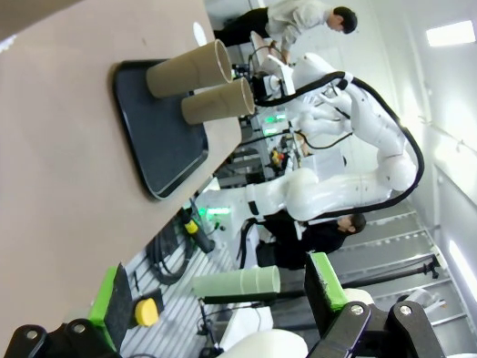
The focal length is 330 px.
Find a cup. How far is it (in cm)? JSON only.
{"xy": [204, 66], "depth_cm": 59.3}
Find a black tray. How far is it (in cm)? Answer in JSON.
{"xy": [167, 147], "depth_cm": 68.0}
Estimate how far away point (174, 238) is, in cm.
89.2
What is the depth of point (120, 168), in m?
0.522
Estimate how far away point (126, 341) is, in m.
0.619
